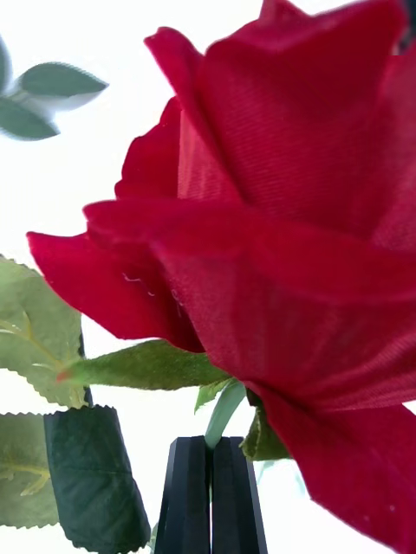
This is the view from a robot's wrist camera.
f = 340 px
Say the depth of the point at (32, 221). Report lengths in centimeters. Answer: about 29.7 cm
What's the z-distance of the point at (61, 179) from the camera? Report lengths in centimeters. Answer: about 30.0 cm
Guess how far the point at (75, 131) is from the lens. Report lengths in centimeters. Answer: about 30.1 cm
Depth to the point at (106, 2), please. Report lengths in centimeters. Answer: about 30.2 cm
